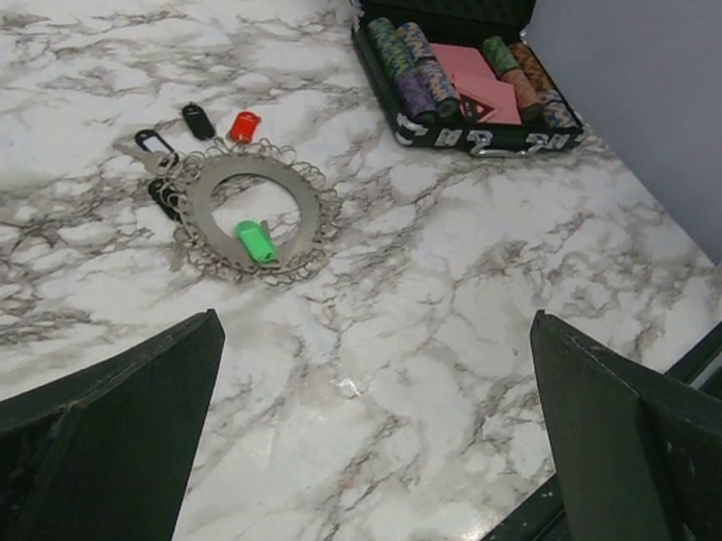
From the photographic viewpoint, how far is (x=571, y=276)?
62.9cm

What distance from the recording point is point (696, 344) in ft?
2.10

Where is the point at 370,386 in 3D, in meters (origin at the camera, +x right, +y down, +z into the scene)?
(0.008, 0.098, 0.467)

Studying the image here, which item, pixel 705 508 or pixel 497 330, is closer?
pixel 705 508

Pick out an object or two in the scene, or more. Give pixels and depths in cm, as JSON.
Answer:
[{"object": "red key", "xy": [242, 126], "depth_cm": 57.0}, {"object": "black key", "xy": [196, 119], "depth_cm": 55.4}, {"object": "green key", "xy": [256, 242], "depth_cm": 49.7}]

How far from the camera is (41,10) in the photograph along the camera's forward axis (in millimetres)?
573

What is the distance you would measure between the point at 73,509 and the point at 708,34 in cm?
88.4

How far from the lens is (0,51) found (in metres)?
0.53

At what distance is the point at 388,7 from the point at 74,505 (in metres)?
0.76

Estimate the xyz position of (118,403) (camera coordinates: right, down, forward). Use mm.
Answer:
(-42, 23, 99)

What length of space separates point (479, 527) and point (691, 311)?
43.5cm

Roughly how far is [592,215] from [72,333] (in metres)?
0.61

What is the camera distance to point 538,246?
63.6 centimetres

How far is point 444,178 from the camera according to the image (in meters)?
0.65

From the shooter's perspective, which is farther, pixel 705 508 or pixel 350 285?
pixel 350 285

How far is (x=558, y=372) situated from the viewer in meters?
0.13

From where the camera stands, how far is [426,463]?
0.45m

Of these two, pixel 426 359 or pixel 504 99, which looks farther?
pixel 504 99
